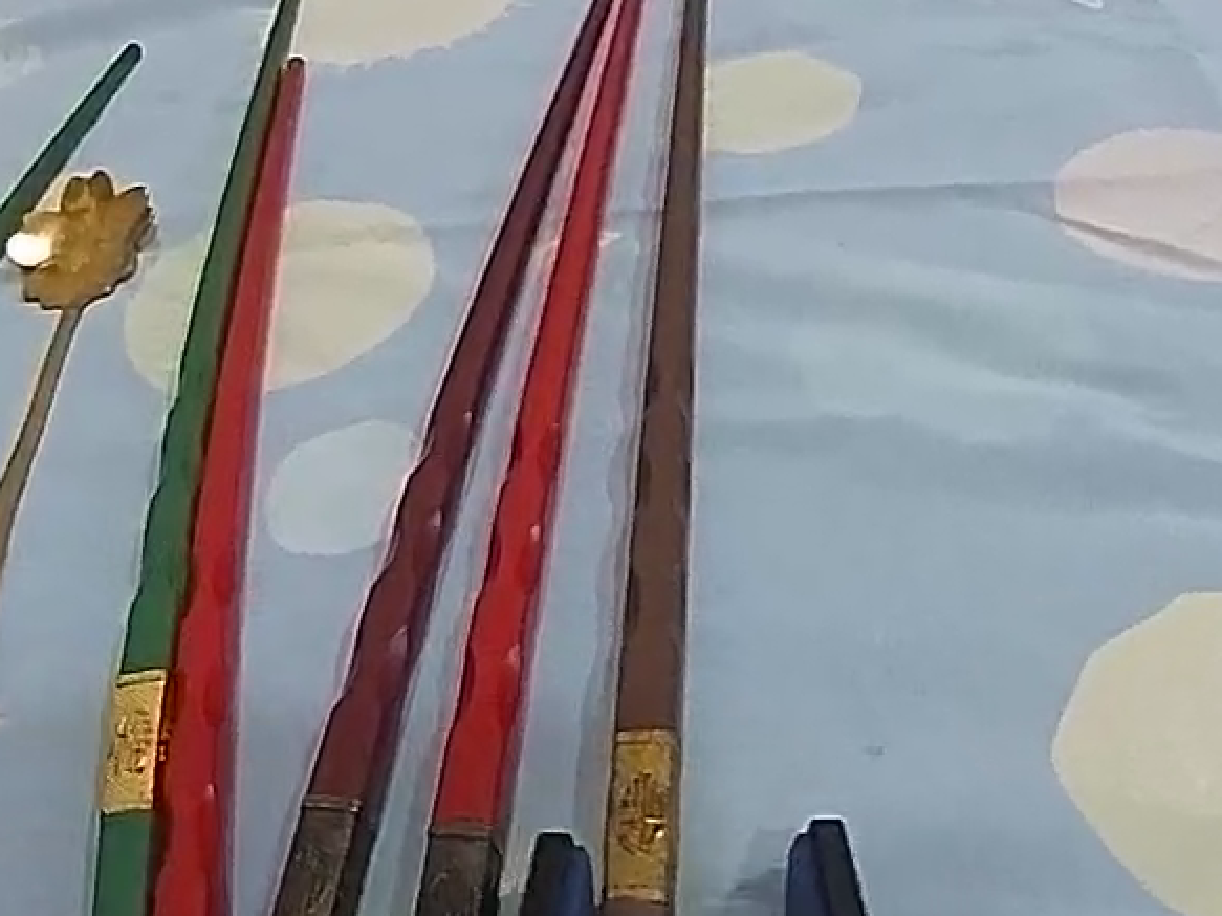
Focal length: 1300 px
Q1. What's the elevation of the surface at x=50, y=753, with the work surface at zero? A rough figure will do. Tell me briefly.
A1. Its height is 0 millimeters.

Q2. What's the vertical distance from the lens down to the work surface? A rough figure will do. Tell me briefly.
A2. It's 121 millimeters up.

